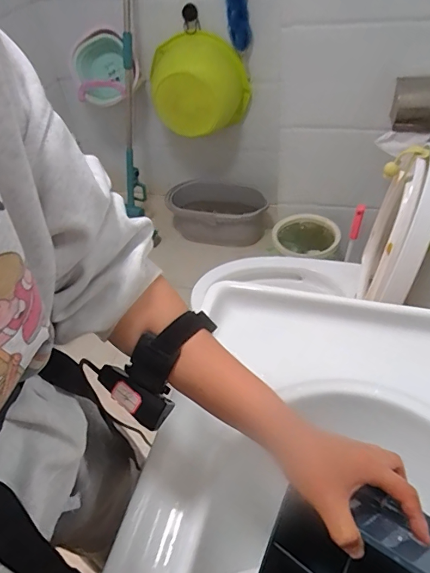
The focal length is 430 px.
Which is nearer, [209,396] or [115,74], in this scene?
[209,396]

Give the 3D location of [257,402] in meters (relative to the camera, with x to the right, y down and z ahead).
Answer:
(0.035, 0.096, 0.355)

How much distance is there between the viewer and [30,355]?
261 mm

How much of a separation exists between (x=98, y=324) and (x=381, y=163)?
1175mm

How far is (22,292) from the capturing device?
0.252m

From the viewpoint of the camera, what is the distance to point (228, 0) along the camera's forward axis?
1.454m

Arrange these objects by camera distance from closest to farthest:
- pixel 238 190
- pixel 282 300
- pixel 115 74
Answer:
pixel 282 300, pixel 115 74, pixel 238 190

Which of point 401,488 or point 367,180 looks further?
point 367,180

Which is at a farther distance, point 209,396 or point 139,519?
point 139,519

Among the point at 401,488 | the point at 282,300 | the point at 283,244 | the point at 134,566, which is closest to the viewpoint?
the point at 401,488

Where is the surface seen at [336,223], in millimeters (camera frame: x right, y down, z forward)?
(437, -226, 1538)

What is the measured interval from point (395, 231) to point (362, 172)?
0.575m

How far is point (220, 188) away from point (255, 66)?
21.05 inches

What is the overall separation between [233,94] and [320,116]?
36.4cm

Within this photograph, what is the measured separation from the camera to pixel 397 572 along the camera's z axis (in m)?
0.389

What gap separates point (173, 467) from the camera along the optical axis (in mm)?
462

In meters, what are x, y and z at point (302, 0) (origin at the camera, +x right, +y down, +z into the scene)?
(0.257, -0.842, 1.257)

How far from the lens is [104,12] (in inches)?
60.63

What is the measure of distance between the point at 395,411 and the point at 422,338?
0.332 feet

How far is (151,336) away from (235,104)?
1.448 m

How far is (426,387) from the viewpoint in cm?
50.7

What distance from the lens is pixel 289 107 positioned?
1.504 metres

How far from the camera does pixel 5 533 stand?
0.305 m
